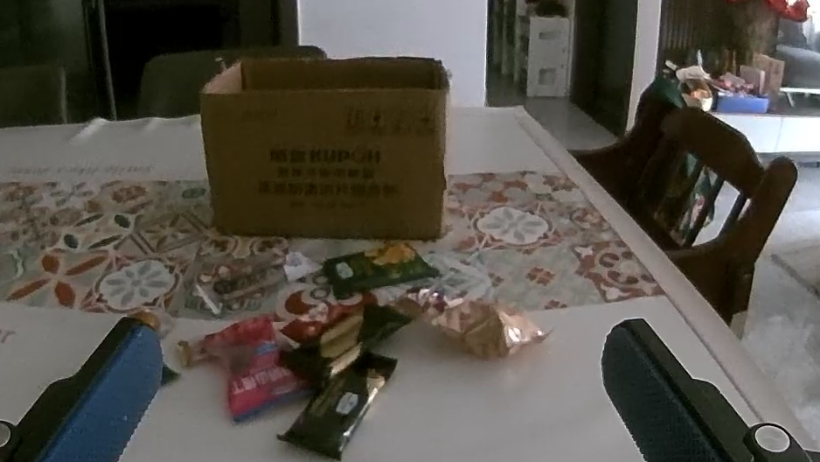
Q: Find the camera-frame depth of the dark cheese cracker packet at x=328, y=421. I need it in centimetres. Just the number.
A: 29.6
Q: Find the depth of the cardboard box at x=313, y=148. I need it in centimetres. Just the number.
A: 48.6
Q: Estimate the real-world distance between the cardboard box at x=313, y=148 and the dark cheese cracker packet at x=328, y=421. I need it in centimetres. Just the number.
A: 25.4
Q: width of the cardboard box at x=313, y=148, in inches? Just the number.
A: 8.9
